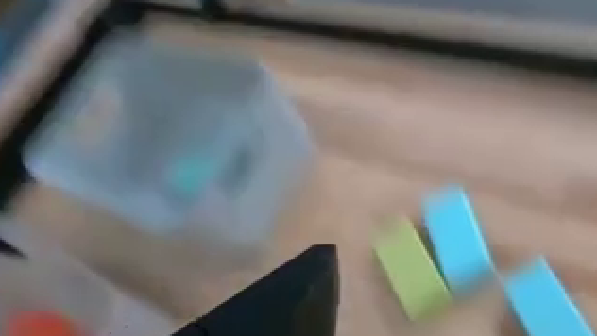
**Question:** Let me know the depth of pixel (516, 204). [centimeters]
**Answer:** approximately 37.8 cm

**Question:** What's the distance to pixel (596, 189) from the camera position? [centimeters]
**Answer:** approximately 35.3 cm

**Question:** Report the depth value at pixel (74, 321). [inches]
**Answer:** approximately 21.3 in

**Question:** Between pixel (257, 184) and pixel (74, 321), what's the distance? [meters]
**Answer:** approximately 0.205 m

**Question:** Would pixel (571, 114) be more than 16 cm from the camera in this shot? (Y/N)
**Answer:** Y

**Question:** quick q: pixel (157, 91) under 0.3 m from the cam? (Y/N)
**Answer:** N

